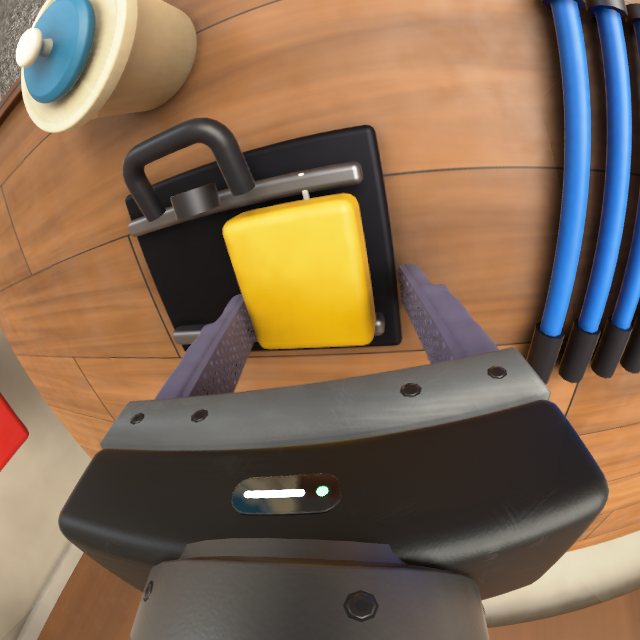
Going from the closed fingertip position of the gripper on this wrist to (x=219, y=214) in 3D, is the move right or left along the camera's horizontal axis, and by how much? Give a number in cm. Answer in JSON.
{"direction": "left", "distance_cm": 6.6}

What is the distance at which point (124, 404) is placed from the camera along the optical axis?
1.164ft

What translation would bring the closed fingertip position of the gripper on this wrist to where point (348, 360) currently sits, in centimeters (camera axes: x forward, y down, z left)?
(5.1, 4.3, -1.8)

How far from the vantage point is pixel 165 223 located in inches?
7.13

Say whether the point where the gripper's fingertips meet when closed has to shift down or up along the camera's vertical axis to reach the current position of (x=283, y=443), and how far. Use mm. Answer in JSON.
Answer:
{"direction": "down", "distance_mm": 38}

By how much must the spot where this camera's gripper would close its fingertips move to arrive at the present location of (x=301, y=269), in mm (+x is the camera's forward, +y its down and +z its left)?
(-39, -10, 12)

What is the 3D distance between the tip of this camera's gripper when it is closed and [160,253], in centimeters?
12.6

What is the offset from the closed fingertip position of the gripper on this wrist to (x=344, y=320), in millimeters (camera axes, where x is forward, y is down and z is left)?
(-30, 13, -8)

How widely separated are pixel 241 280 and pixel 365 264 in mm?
61

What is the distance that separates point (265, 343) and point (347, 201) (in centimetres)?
8.7

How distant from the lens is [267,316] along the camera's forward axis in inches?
6.45

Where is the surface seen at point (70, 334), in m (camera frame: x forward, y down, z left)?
(0.310, 0.018, 0.303)

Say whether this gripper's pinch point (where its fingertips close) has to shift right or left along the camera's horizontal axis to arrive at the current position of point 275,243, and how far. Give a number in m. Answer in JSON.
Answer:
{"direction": "left", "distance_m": 0.024}

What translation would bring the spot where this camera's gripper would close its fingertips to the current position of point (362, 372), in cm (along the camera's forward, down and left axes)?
(5.5, 5.2, -2.9)

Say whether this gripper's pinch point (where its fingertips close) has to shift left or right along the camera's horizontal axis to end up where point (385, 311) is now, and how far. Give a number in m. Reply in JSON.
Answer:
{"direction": "right", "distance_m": 0.037}

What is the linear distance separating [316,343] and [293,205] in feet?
0.231

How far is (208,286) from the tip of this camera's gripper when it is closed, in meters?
0.088

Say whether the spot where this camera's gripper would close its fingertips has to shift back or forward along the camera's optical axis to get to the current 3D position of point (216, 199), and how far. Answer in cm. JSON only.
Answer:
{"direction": "back", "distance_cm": 4.1}

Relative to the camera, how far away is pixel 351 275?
142 millimetres

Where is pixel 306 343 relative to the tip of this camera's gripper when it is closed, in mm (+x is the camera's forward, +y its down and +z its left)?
(-17, 25, 11)
